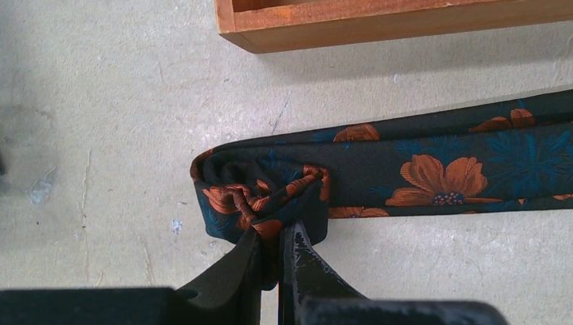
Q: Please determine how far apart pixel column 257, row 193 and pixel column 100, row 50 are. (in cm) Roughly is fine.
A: about 12 cm
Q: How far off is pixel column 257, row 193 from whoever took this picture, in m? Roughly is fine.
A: about 0.15 m
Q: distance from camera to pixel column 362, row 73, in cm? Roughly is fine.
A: about 16 cm
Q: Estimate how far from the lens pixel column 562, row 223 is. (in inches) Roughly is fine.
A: about 6 in
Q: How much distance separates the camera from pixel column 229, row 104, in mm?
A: about 177 mm
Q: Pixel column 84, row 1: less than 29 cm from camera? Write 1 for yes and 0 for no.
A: 1
